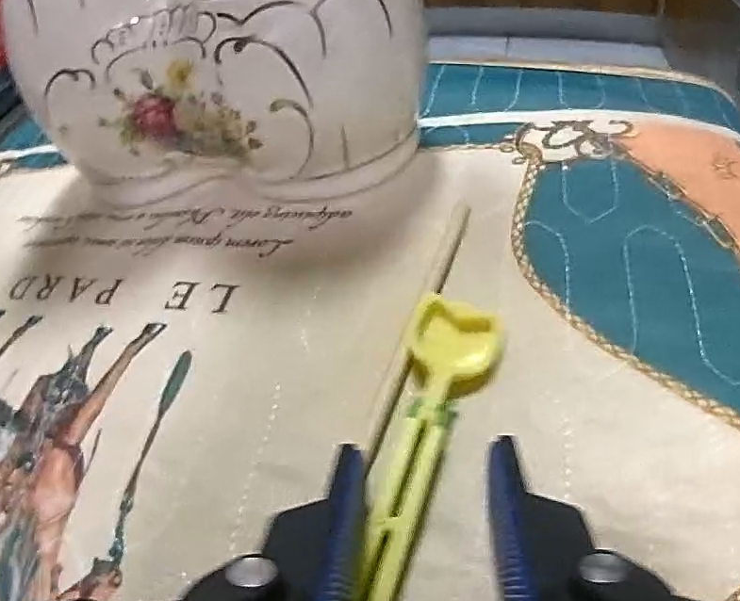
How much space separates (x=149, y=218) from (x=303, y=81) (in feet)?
0.32

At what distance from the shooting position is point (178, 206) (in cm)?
22.9

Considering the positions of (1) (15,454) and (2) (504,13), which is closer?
(1) (15,454)

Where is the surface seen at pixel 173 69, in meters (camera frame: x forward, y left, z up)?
(0.183, 0.069, 0.080)

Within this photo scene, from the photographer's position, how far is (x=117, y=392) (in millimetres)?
167

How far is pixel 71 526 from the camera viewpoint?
136mm

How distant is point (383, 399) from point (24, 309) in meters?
0.15

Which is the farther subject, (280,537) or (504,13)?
(504,13)

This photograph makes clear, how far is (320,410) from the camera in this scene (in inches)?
5.97

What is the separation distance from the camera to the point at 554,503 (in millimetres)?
94

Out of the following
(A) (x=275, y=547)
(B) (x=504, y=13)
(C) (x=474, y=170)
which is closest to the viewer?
(A) (x=275, y=547)

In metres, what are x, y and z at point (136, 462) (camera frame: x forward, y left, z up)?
(0.149, 0.066, -0.044)

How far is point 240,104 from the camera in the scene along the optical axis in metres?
0.18

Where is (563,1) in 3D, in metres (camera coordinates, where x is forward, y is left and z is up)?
(1.380, -0.508, 0.828)

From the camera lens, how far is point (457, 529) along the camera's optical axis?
122 millimetres

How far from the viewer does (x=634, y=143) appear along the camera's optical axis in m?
0.21

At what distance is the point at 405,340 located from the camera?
0.16 m

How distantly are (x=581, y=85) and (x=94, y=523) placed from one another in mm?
253

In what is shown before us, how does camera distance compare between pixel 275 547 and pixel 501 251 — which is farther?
pixel 501 251

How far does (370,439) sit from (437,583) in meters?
0.04

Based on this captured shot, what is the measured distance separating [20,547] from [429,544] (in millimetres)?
115

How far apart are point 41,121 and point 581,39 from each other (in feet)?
5.17

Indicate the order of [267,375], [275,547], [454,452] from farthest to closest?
1. [267,375]
2. [454,452]
3. [275,547]
